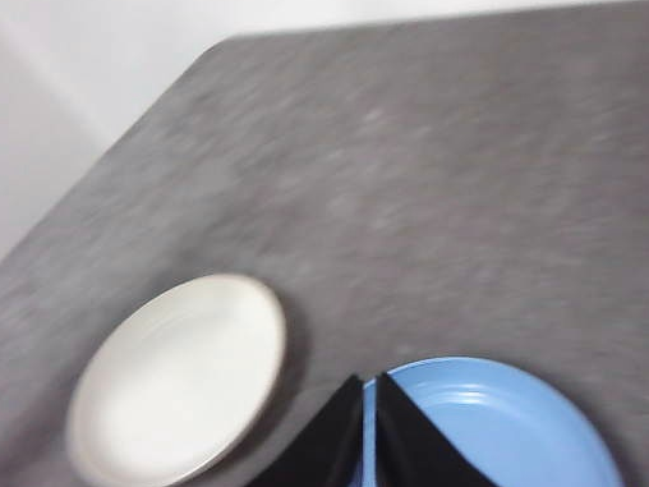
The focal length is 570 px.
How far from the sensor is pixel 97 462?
0.469 m

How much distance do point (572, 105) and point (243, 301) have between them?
1.185 ft

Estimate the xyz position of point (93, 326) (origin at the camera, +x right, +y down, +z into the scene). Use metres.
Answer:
(-0.239, 0.087, 0.620)

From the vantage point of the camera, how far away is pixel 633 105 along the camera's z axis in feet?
1.661

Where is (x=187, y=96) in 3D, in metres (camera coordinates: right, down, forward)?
(-0.209, -0.225, 0.906)

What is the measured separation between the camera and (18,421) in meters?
0.569

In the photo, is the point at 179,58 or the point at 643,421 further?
the point at 179,58

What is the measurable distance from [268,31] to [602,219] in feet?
2.141

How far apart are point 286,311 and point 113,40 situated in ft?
2.743

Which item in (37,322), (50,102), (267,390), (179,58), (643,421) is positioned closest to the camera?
(643,421)

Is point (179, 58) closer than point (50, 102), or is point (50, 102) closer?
point (179, 58)

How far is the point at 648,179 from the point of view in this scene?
44.6cm

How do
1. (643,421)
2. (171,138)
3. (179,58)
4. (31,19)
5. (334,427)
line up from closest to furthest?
(334,427), (643,421), (171,138), (179,58), (31,19)

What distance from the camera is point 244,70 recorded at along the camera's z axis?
884 mm

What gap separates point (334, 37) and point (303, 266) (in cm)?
43.2

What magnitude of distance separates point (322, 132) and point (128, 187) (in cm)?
28.1

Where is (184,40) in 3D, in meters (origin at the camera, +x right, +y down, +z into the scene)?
(-0.241, -0.352, 1.031)

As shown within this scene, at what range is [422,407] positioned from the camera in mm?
389

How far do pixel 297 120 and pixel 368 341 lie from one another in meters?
0.363

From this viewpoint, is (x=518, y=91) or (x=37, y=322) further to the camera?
(x=37, y=322)

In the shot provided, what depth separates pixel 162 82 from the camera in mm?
1163

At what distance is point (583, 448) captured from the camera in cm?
32.1

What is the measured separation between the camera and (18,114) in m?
1.295
